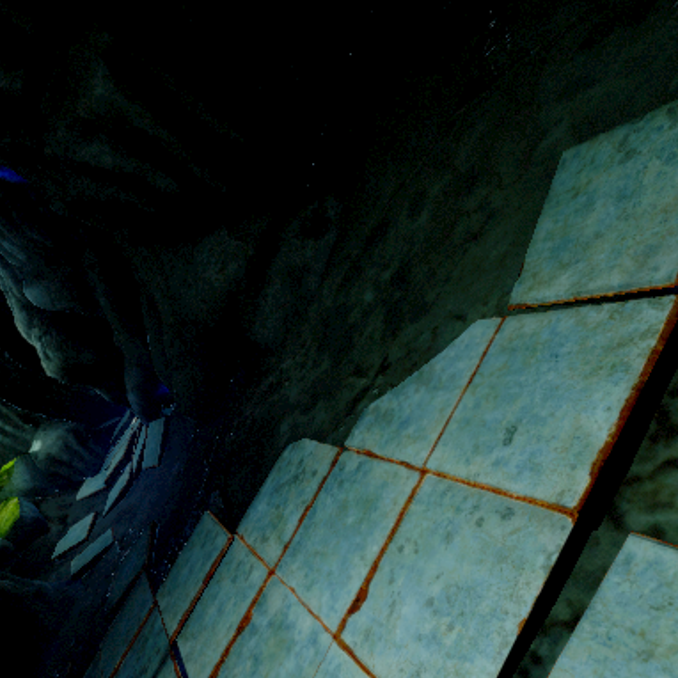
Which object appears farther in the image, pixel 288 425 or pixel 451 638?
pixel 288 425

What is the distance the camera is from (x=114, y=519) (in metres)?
8.69

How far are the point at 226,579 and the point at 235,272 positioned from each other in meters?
2.66

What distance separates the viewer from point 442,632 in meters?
1.89

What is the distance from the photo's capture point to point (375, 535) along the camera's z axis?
2487 mm

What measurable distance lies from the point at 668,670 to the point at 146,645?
3.61 meters

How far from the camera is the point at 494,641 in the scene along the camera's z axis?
5.65 feet

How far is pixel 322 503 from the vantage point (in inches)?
119

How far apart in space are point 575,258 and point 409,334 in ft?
3.40

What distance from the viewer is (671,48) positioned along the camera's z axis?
2778 millimetres

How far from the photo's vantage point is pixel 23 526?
29.6ft

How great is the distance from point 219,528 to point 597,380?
2.77 m

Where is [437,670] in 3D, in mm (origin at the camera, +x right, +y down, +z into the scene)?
(317, 1087, 1808)

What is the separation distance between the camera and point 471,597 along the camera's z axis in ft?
6.22

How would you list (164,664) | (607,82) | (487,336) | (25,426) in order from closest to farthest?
1. (487,336)
2. (607,82)
3. (164,664)
4. (25,426)

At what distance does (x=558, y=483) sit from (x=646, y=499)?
0.77 feet

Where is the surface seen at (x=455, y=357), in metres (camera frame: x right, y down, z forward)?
(0.54, 0.11, 2.83)

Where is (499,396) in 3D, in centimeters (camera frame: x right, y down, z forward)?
(63, 25, 238)

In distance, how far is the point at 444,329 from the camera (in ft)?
10.0

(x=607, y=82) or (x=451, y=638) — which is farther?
(x=607, y=82)

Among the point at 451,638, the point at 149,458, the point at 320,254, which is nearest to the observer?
the point at 451,638

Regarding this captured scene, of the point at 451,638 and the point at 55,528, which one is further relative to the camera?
the point at 55,528

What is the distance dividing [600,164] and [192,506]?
4063 millimetres
